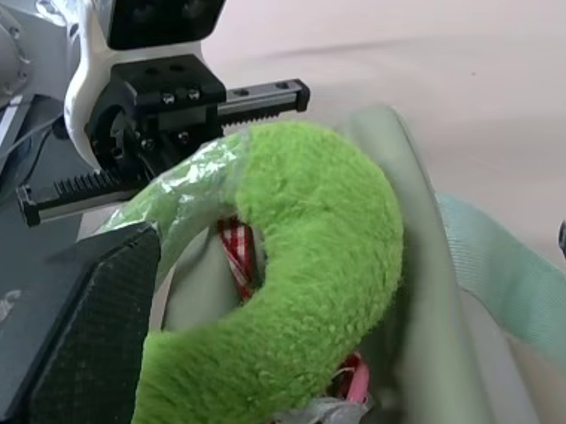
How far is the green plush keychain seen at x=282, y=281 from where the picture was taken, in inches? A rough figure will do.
4 inches

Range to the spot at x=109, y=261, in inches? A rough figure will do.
3 inches

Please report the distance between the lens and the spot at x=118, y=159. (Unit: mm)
225 millimetres

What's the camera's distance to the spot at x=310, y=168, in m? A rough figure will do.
0.12 metres

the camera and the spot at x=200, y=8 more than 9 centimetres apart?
yes

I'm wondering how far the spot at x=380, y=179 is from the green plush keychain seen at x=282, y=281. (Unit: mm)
33 millimetres

